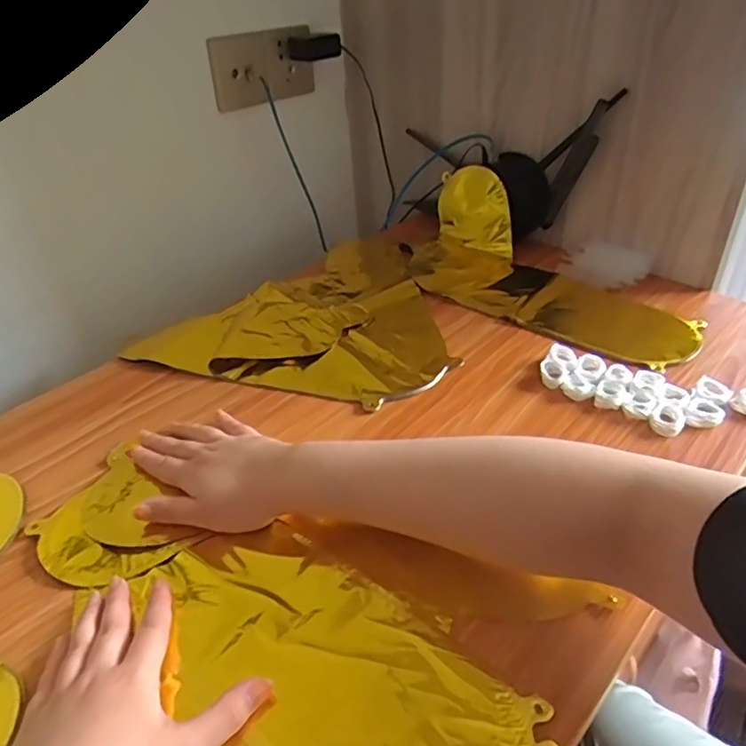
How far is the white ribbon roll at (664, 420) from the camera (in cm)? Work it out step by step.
Opposite edges: (648, 419), (685, 419)
True size ≈ 3.3 cm
Size in pixels = 685 - 648 = 37 px
Focal length ≈ 590 px
Depth = focal length × true size / size in pixels = 590 × 3.3 / 37 = 52.6 cm
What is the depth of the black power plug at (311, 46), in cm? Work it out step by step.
Opposite edges: (287, 51), (341, 43)
True size ≈ 8.0 cm
Size in pixels = √((341 - 287)² + (51 - 43)²) = 55 px
Depth = focal length × true size / size in pixels = 590 × 8.0 / 55 = 85.8 cm
